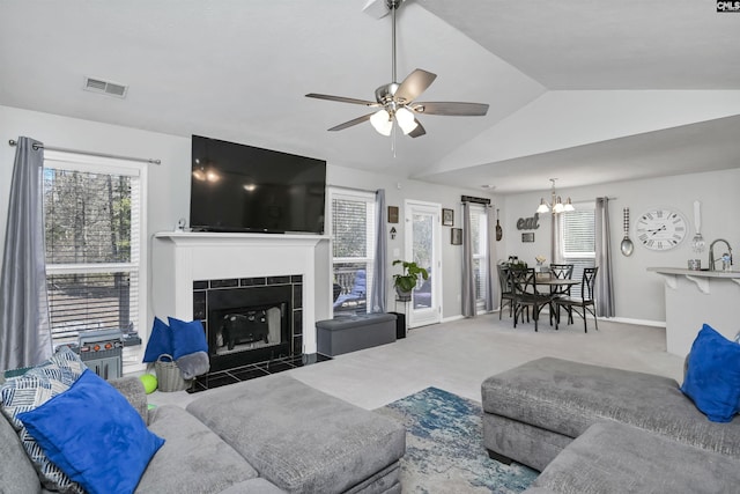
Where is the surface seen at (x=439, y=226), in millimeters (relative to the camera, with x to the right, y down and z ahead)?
(1197, -356, 6855)

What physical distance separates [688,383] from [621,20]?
83.5 inches

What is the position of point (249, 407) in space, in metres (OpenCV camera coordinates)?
(-0.61, 0.81, 2.01)

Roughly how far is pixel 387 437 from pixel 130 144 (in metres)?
3.52

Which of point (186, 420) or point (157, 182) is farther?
point (157, 182)

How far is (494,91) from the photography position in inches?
170

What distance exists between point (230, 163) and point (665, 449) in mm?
3895

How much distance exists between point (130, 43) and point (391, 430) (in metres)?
3.02

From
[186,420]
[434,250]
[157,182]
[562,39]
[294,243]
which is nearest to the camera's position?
[186,420]

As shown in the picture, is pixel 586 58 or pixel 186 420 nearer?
pixel 186 420

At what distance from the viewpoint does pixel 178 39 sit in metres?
2.84

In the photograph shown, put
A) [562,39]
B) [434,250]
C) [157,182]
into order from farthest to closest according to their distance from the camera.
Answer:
[434,250], [157,182], [562,39]

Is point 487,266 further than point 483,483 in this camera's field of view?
Yes

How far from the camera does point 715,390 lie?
178cm

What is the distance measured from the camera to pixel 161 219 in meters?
3.91

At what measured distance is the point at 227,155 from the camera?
13.1 ft

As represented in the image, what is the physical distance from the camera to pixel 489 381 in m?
2.38

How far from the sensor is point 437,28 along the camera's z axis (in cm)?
313

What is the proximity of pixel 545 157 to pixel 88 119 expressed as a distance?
4.89 meters

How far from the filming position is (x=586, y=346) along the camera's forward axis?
16.7ft

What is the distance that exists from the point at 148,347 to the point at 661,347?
5.76 metres

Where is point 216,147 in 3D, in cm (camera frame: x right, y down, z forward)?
(-149, -97, 391)

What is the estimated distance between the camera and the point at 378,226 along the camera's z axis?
18.7 feet
